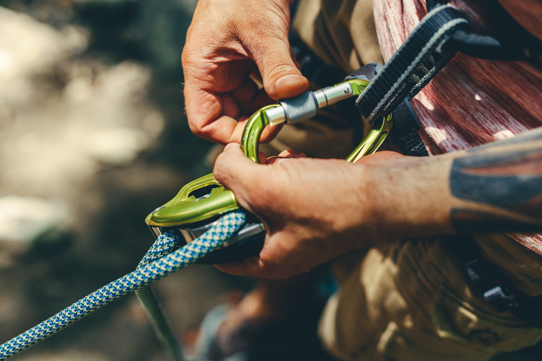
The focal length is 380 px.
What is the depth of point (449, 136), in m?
0.274
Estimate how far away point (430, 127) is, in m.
0.284
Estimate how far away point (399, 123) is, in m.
0.281
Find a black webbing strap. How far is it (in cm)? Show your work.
Pixel: (412, 63)
Edge pixels: (365, 116), (457, 11)
Apparent size = sqrt((457 - 365)^2 + (116 - 11)^2) = 140 px
Actual size ≈ 9.3 cm
Distance from the camera = focal length * actual size / apparent size = 380 * 9.3 / 140 = 25.2 cm
